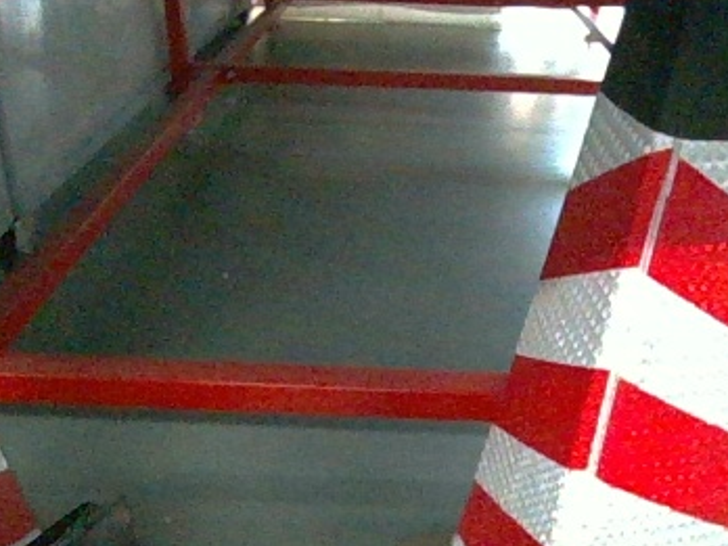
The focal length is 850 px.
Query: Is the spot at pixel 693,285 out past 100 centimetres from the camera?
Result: no
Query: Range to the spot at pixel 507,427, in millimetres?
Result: 600 millimetres
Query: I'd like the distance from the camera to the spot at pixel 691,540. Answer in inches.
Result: 20.4 inches
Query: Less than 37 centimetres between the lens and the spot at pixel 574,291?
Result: no
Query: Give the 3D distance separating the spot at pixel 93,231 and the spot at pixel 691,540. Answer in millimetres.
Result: 999 millimetres
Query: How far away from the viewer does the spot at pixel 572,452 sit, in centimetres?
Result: 50.3 centimetres
